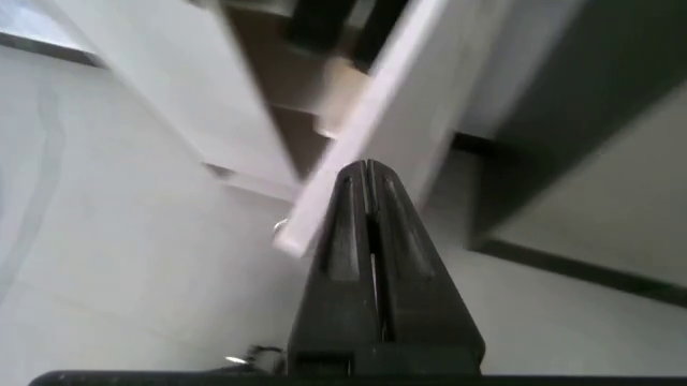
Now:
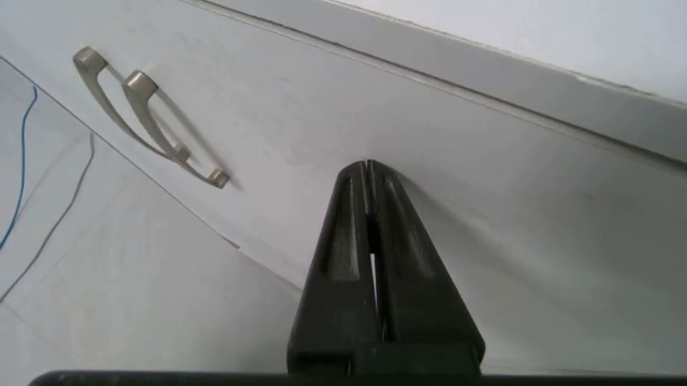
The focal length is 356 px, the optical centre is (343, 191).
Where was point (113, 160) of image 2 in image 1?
[82, 131]
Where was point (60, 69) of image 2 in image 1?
out of view
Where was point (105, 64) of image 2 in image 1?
out of view
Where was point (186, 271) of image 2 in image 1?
[180, 212]
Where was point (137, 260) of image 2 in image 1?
[132, 212]
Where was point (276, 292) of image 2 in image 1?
[267, 211]
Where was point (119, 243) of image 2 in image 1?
[110, 203]
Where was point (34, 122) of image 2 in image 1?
out of view
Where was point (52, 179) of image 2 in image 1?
[23, 160]
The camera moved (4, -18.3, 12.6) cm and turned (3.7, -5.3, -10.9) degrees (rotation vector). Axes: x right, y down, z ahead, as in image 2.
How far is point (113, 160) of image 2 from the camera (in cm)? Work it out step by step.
Same point in image 1: (82, 131)
Lens distortion: small
With the camera's turn undone = (82, 131) rotated by (-3.7, 5.3, 10.9) degrees = (145, 115)
Shift in y = 115 - 160 = -45 px
Pixels from centre = 115 - 191 = -76 px
Depth = (focal length * move down - pixels from centre * move ahead) / shift = (356 * (-18.3) - (-76) * 12.6) / (-45) = (-6514.8 - (-957.6)) / (-45) = -5557.2 / (-45) = 123.5 cm
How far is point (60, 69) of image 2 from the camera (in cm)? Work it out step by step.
Same point in image 1: out of view, so can't triangulate
Depth by eye ~ 29.1 cm
